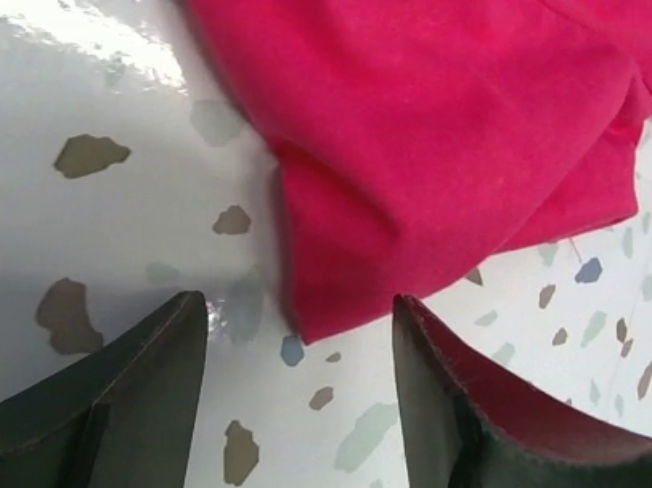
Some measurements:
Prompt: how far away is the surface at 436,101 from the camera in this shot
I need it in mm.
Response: It's 156 millimetres away.

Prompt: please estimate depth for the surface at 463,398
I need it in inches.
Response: It's about 3.4 inches away.

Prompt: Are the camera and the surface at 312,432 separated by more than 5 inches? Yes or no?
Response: yes

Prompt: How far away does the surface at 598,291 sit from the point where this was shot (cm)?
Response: That's 26.9 centimetres.

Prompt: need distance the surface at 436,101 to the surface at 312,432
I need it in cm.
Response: ~10.1 centimetres

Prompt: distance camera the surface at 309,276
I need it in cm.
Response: Depth: 15.9 centimetres.

